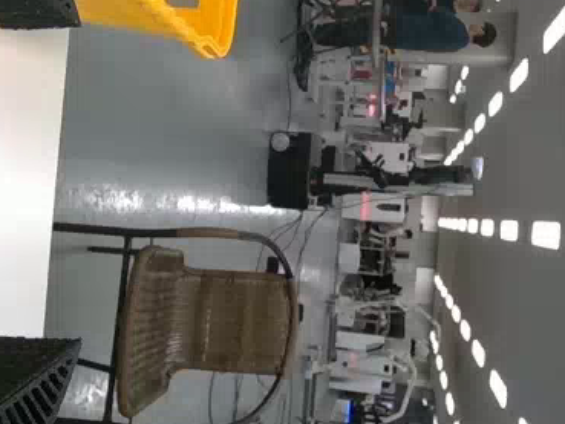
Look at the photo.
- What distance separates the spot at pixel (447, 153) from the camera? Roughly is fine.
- I'd say 1012 centimeters.
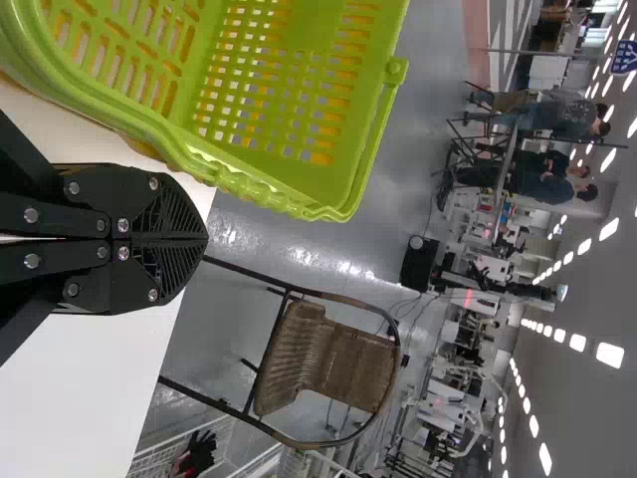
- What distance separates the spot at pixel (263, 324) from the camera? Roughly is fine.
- I'd say 204 centimeters.
